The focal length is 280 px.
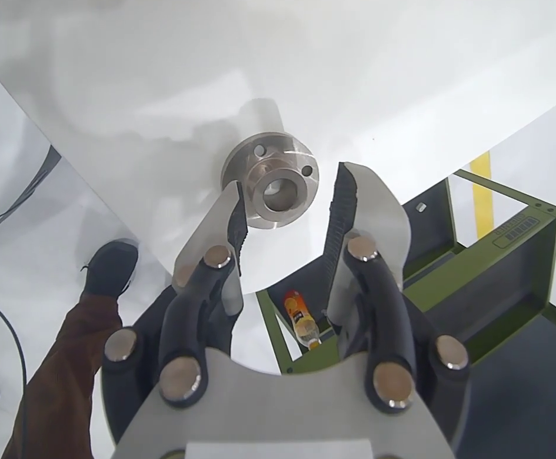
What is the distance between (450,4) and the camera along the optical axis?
14.1 cm

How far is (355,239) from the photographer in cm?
8.8

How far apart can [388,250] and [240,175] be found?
0.09 meters

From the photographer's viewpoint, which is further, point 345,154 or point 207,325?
point 345,154

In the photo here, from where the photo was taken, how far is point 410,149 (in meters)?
0.18

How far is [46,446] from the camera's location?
0.43 m

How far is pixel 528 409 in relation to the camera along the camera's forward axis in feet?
1.98

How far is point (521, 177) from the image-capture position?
3.816ft

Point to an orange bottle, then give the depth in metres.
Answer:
[304, 324], 0.836 metres

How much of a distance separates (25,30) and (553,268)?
0.95 metres

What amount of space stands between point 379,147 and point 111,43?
15.4cm

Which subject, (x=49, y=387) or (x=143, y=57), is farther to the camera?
(x=49, y=387)

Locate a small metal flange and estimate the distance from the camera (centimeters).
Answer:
[274, 190], 14.6 centimeters

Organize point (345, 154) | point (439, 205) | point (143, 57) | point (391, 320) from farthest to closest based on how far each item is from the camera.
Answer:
point (439, 205) → point (345, 154) → point (143, 57) → point (391, 320)

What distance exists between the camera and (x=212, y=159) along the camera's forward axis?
152 mm

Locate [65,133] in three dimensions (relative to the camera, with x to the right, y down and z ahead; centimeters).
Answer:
(-10.0, -4.4, 12.9)

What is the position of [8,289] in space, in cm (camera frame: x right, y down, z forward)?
(-72.3, 16.3, 77.3)

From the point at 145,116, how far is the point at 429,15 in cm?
16.8

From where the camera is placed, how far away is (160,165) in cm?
14.7
